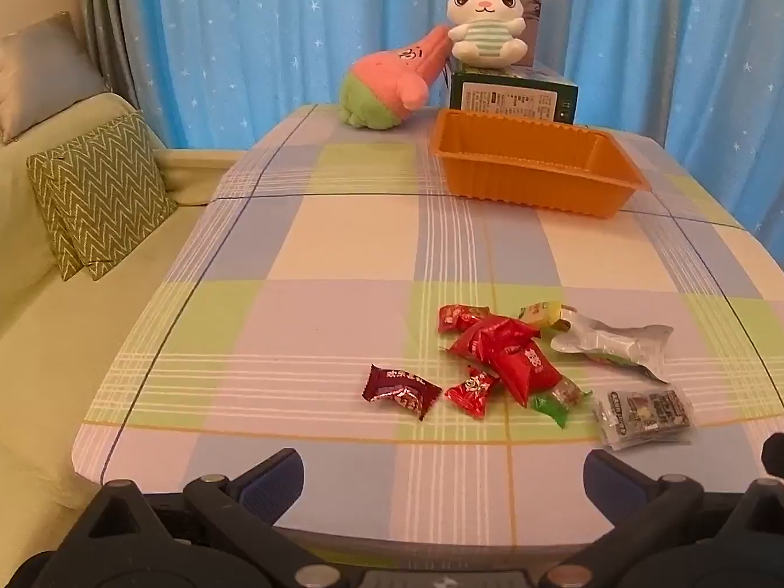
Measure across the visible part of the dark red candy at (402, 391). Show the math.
Real size ≈ 4.9 cm
Edges: (368, 379), (433, 403)
Apparent size = sqrt((433 - 368)^2 + (403 - 379)^2) = 69 px
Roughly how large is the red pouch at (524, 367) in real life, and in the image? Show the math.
Real size ≈ 4.0 cm
Edges: (510, 348), (541, 391)
Apparent size = sqrt((541 - 510)^2 + (391 - 348)^2) = 53 px
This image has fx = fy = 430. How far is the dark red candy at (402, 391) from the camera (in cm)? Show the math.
Depth = focal length * real size / apparent size = 430 * 4.9 / 69 = 30.5 cm
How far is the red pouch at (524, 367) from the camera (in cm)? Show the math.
Depth = focal length * real size / apparent size = 430 * 4.0 / 53 = 32.5 cm
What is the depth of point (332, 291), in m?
0.386
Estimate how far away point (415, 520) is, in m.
0.249
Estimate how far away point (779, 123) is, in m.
0.688
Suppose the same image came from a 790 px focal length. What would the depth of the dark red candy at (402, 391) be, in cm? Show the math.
Depth = focal length * real size / apparent size = 790 * 4.9 / 69 = 56.1 cm
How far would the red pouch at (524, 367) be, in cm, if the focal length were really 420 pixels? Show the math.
Depth = focal length * real size / apparent size = 420 * 4.0 / 53 = 31.7 cm
